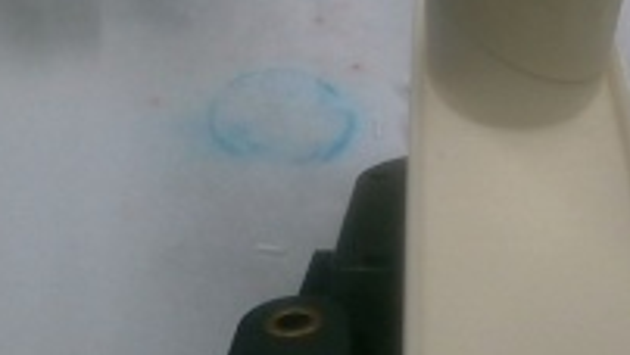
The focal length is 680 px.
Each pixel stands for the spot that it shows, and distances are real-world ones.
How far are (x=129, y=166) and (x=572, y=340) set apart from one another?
0.174 m

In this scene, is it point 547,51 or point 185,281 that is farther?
point 185,281

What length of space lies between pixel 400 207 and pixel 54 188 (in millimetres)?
149

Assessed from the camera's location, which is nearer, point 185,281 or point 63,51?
point 185,281

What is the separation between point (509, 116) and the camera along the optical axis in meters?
0.090

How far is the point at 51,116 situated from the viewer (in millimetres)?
235

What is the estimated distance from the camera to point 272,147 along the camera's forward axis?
22.7cm

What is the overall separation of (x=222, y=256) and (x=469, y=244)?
0.129m

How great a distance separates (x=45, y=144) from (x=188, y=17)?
74 millimetres

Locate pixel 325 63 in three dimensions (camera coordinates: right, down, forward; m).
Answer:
(0.005, -0.041, 0.253)

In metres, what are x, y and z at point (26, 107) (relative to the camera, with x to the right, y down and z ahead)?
(-0.090, -0.022, 0.237)

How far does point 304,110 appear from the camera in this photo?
23.7 cm

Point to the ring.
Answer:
[279,116]

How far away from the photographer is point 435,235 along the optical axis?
81 millimetres

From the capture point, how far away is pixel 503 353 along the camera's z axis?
71 mm

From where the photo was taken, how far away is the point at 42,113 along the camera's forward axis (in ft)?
0.773

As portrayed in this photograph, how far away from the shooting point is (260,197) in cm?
21.4

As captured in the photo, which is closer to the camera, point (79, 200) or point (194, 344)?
point (194, 344)
